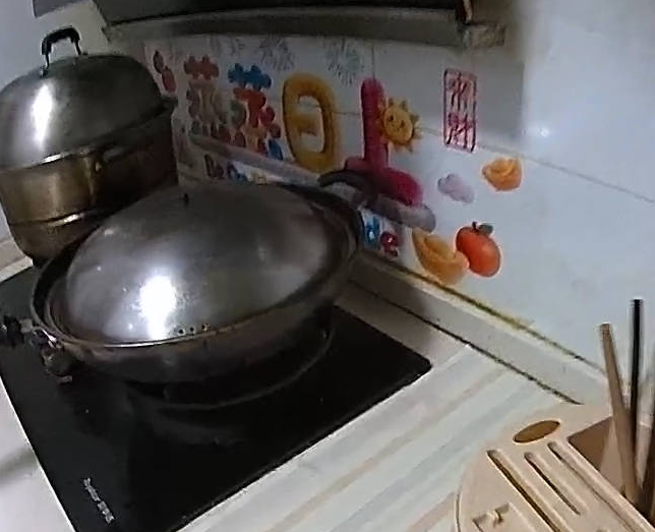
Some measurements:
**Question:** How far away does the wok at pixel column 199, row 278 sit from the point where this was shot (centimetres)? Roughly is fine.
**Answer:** 56 cm.

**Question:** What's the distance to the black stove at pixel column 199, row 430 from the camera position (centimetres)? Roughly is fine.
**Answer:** 60 cm.

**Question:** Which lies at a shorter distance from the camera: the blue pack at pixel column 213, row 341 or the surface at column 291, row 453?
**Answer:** I can't spot any blue pack.

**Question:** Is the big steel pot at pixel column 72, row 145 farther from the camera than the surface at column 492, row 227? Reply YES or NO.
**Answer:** YES.

